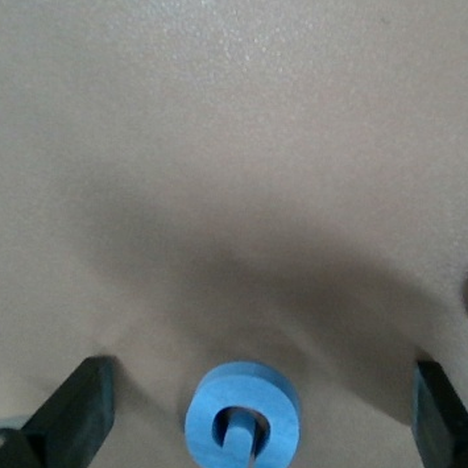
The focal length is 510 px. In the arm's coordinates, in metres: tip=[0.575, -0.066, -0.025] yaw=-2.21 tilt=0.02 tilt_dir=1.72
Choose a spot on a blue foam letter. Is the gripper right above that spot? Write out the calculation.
Blue foam letter: pixel (222, 437)
Spot straight below the gripper: (263, 385)
Offset right in the picture ≈ -0.011 m
Offset up in the picture ≈ -0.004 m
Picture right, in the arm's axes = (cos(yaw), sin(yaw)) = (cos(-2.21), sin(-2.21)) = (-0.597, -0.803)
Picture up, in the arm's axes = (-sin(yaw), cos(yaw)) = (0.803, -0.597)
Move = offset right × picture right + offset up × picture up = -0.011 × (-0.597, -0.803) + (-0.004) × (0.803, -0.597) = (0.003, 0.011) m
Goal = tip + move = (0.575, -0.066) + (0.003, 0.011) = (0.578, -0.055) m
Distance to move = √(0.003² + 0.011²) = 0.011 m
Lined up (within 0.02 m)? 0.011 < 0.02, so yes
